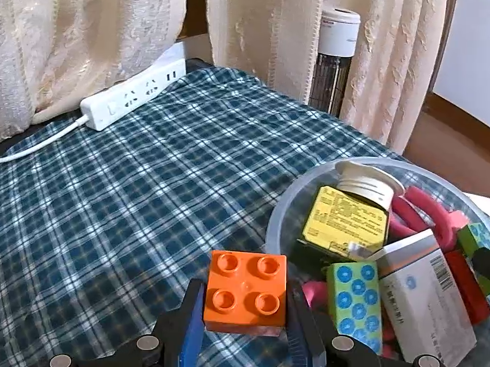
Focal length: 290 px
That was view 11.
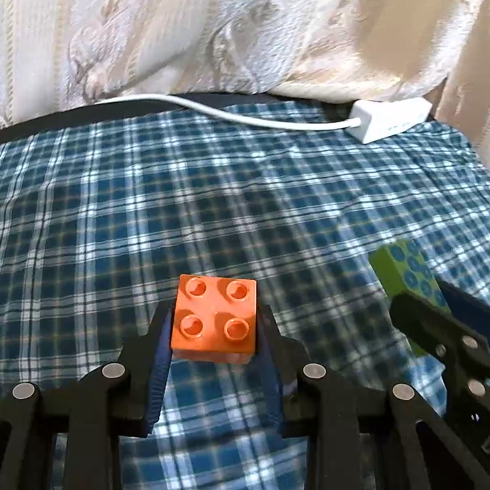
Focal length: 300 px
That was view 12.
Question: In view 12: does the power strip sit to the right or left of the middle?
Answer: right

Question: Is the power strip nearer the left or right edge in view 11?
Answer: left

